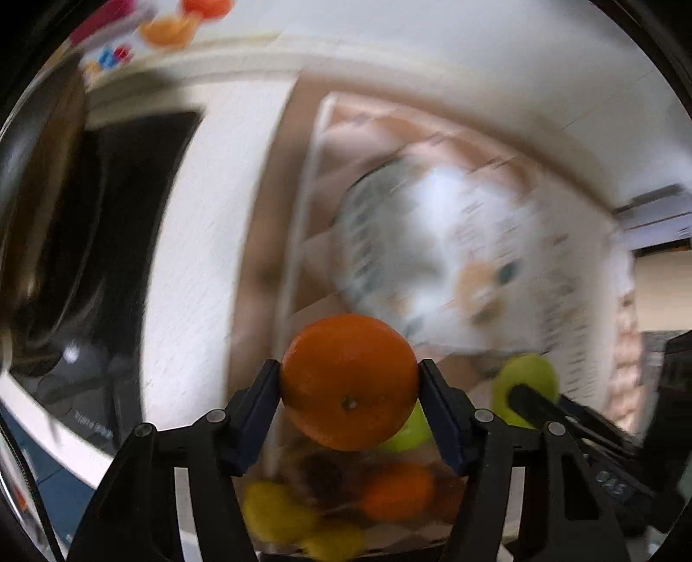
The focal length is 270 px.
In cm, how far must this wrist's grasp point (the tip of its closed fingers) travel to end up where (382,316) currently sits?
7.6

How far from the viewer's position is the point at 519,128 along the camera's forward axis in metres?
0.24

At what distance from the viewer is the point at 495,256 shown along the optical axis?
0.745ft

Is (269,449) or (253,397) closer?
(253,397)

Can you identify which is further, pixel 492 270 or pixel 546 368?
pixel 492 270

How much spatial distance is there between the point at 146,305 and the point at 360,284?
19.0cm

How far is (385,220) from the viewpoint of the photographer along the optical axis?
0.21 metres

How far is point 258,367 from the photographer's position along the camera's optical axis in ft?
0.66

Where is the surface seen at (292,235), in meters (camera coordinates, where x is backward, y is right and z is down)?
(-0.209, -0.045, -0.047)

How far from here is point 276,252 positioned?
0.21 metres

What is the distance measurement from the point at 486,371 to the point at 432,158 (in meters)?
0.22

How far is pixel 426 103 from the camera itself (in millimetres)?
235

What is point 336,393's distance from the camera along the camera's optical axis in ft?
0.31

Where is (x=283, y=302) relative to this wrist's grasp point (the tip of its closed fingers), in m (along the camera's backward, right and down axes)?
(-0.075, -0.051, -0.028)

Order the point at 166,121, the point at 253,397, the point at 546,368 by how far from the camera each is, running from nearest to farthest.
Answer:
the point at 253,397 < the point at 546,368 < the point at 166,121

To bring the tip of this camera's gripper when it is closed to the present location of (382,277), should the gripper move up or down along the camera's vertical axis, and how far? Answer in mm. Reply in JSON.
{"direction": "up", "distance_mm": 48}

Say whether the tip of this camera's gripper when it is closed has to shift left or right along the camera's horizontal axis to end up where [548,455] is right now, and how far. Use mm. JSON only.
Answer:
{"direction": "right", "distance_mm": 58}

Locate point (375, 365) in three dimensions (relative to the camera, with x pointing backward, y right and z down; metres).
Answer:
(-0.096, 0.010, 0.027)

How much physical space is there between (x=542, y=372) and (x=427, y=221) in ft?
0.50

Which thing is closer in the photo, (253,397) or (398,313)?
(253,397)

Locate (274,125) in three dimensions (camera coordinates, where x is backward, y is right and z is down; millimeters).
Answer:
(-211, -71, -162)

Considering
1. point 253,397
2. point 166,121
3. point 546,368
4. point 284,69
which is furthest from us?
point 284,69

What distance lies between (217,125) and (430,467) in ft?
1.33

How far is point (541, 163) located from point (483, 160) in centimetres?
11.9

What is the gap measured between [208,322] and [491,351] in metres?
0.25

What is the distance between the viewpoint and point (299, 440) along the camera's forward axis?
0.660ft

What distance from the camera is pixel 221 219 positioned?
20.1 cm
